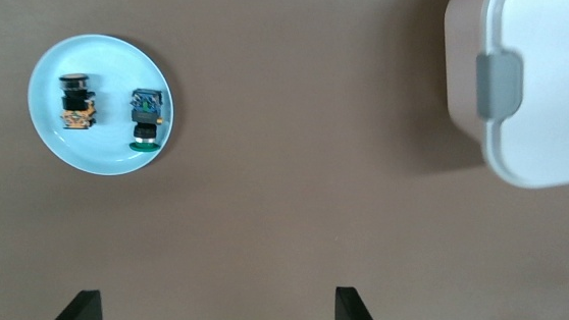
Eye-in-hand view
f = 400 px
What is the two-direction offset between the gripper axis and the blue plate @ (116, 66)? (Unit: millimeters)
The gripper should go 156 mm left and 134 mm up.
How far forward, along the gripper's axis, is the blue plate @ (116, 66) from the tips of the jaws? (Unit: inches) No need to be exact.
14 in or so.
